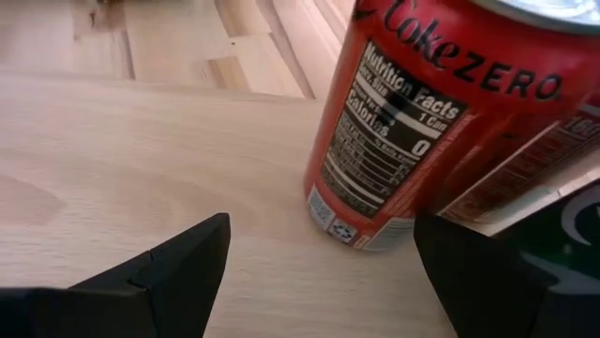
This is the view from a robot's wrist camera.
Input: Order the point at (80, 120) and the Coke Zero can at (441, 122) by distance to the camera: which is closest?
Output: the Coke Zero can at (441, 122)
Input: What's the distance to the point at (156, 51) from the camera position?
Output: 27.9 cm
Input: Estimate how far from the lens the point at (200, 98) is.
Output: 20.8 cm
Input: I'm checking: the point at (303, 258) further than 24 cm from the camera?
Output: no
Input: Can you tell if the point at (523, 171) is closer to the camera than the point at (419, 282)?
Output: yes
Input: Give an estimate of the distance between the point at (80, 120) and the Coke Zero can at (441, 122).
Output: 20.3 cm
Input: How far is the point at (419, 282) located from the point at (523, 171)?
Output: 7.1 cm
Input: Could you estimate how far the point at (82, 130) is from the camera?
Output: 18.2 cm
